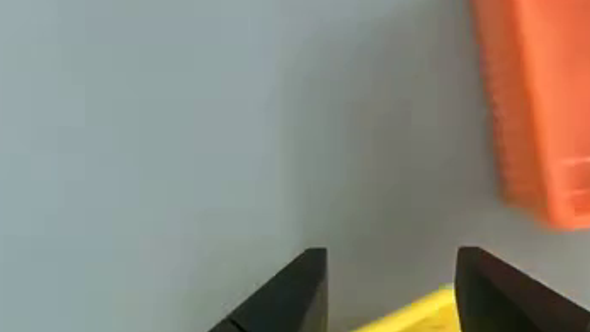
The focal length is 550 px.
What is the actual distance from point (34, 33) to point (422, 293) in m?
0.215

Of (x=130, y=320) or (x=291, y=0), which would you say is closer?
(x=130, y=320)

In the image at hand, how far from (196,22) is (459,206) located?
0.506ft

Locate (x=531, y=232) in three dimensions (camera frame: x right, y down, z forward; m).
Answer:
(0.117, 0.033, 0.262)

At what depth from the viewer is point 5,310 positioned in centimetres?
24.5

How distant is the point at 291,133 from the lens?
265 millimetres

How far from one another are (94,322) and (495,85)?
0.686 feet

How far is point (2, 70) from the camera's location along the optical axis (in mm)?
264

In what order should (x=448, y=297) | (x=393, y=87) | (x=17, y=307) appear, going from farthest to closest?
(x=393, y=87) > (x=17, y=307) > (x=448, y=297)

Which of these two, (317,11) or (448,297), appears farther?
(317,11)

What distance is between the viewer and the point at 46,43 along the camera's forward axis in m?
0.267

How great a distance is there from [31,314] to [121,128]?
88mm

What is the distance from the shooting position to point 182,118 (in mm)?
264

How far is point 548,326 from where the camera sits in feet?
0.228

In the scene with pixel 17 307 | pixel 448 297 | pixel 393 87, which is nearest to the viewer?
pixel 448 297

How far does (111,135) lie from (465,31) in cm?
18.0

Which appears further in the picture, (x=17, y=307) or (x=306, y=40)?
(x=306, y=40)

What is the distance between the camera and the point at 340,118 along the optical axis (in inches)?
10.55

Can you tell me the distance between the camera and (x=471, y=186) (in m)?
0.265

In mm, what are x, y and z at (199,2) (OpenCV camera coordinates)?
(-45, -78, 275)

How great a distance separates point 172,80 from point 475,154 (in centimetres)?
14.9

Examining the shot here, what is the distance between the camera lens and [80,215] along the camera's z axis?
25.4 centimetres

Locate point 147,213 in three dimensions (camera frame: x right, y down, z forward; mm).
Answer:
(-65, 21, 255)
